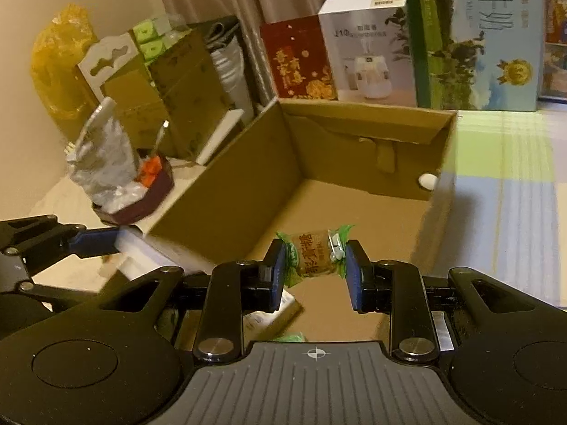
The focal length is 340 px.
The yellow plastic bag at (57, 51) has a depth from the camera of 1031 millimeters.
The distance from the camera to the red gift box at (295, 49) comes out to 544 millimeters.
